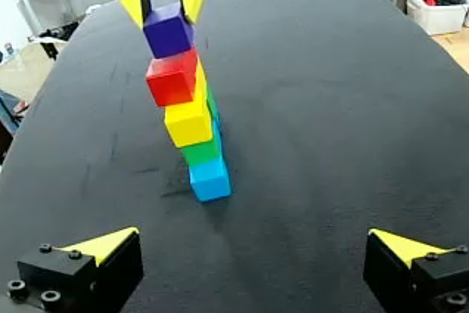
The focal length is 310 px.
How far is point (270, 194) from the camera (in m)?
0.28
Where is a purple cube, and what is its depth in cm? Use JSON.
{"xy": [167, 28], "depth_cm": 22.0}
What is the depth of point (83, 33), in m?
0.65
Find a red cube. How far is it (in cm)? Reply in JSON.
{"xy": [170, 77], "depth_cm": 22.4}
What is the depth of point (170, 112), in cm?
23.5
